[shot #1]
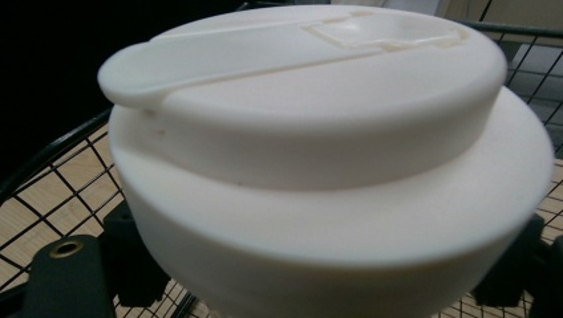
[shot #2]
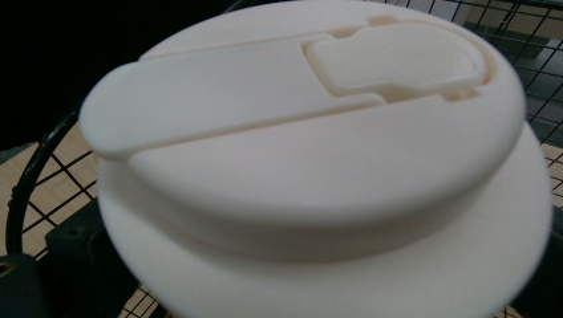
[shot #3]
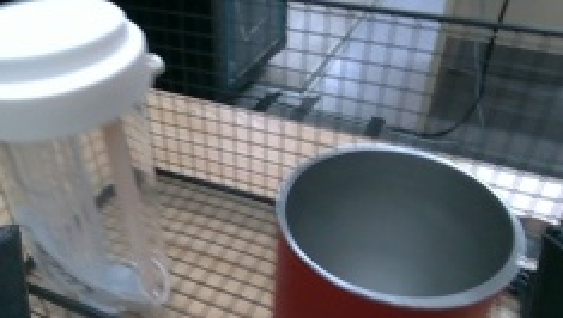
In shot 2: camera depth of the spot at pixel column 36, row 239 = 23.5cm
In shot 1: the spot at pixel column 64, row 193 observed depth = 29.4cm
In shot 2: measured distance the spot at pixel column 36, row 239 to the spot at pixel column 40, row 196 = 4.5cm
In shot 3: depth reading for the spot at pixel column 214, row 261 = 35.6cm
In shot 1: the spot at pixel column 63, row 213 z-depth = 27.8cm
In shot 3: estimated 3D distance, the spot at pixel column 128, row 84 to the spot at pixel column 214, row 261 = 17.8cm
